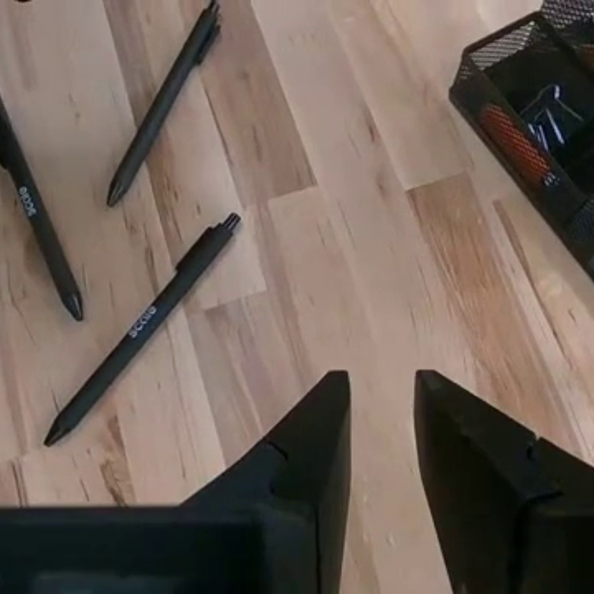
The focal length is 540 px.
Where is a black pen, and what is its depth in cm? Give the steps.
Pixel: (208, 246)
Opposite edges: (46, 445), (235, 214)
Span in pixels = sqrt((235 - 46)^2 + (445 - 214)^2) = 298 px
Physical span: about 14.4 cm
Distance from the camera = focal length * physical span / span in pixels = 540 * 14.4 / 298 = 26.1 cm
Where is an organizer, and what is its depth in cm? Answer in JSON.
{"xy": [505, 84], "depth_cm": 29.6}
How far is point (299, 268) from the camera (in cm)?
28.0
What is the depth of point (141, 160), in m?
0.294
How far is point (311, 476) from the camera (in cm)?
6.5
